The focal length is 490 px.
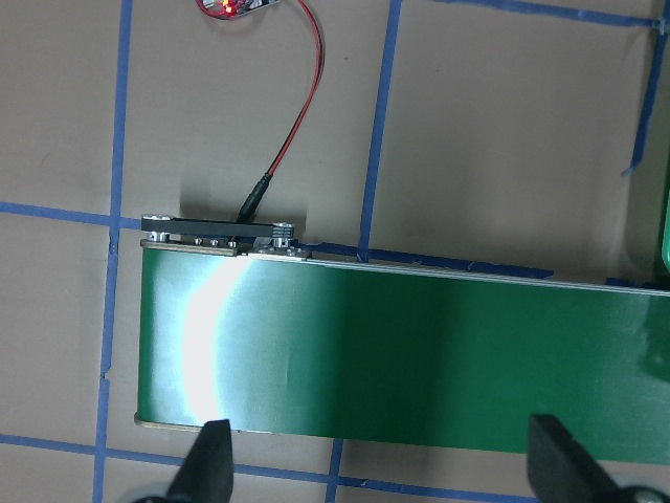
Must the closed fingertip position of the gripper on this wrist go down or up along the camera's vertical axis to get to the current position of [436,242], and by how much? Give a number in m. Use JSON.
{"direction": "up", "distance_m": 0.068}

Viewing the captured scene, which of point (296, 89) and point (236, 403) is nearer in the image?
point (236, 403)

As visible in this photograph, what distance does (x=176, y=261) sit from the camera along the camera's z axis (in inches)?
15.73

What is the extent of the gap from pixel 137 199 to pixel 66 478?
30.3 cm

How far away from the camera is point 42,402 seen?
49.3 centimetres

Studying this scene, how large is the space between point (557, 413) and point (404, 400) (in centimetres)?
13.2

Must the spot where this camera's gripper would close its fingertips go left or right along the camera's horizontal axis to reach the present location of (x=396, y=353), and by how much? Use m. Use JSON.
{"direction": "right", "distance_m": 0.037}

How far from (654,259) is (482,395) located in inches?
8.83

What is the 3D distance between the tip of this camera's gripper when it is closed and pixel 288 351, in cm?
25.6

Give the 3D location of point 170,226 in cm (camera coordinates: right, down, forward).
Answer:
(-13.7, -2.2, 39.8)

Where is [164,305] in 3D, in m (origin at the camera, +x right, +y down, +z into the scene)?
(-0.144, 0.043, 0.405)

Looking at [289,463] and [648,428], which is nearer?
[648,428]

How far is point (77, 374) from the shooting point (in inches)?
19.24

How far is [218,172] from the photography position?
1.508 feet

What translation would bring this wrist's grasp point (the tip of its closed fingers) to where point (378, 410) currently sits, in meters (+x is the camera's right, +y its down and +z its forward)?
(0.022, 0.076, 0.255)

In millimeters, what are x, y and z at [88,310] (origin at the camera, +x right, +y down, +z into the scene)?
(-246, 56, 479)

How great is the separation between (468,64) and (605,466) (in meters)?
0.43

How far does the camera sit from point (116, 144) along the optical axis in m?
0.46

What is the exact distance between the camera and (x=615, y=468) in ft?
1.64

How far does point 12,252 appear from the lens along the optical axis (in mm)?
472

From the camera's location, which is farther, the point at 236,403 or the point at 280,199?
the point at 280,199

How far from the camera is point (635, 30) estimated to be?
44.1 cm

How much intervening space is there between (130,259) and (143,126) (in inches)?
5.02

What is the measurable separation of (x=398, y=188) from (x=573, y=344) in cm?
20.4

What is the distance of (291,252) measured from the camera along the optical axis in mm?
427
